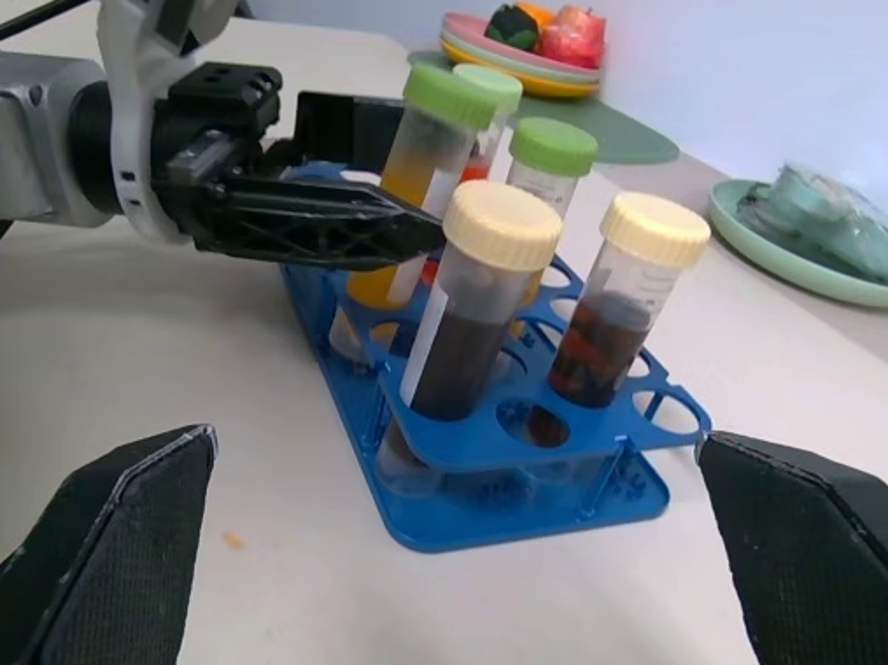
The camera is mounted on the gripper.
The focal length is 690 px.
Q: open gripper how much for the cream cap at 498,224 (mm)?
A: 32
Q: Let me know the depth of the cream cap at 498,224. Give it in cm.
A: 18.9
